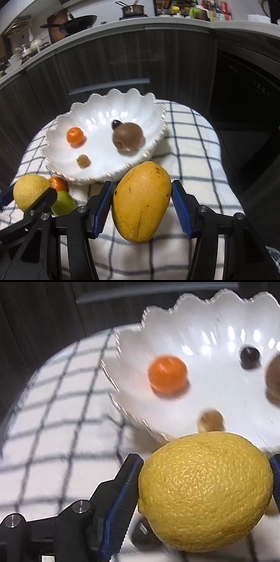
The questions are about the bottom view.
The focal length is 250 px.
extra camera distance the small brown fruit seen at (211, 421) compared to the surface at (227, 448):
140 millimeters.
depth of the surface at (254, 450):
98 millimeters.
the dark fruit seen at (249, 357) camera range:
286 millimeters.
the surface at (170, 320) range from camera:
340 millimeters.
the checked cloth seen at (54, 411) minus the tangerine seen at (167, 375) depth:
61 millimeters.
greater camera distance (the yellow lemon seen at (205, 490), the surface at (40, 319)):
The surface at (40, 319).
the checked cloth seen at (54, 411) distance from the small brown fruit seen at (211, 421):
217 millimeters.
